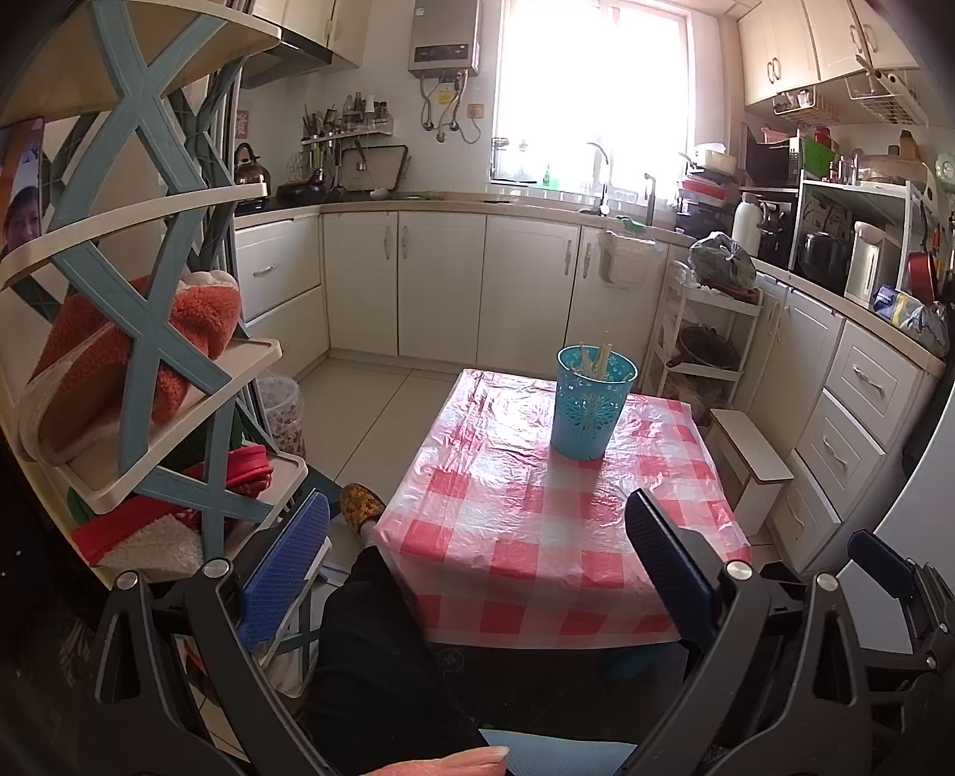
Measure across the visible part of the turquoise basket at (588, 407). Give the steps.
True size ≈ 10.6 cm
Opposite edges: (555, 399), (621, 411)
Size in the image = sqrt((621 - 555)^2 + (411 - 399)^2) = 67 px
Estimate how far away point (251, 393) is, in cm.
56.1
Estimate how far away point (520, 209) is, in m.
1.30
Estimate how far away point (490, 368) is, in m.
1.66
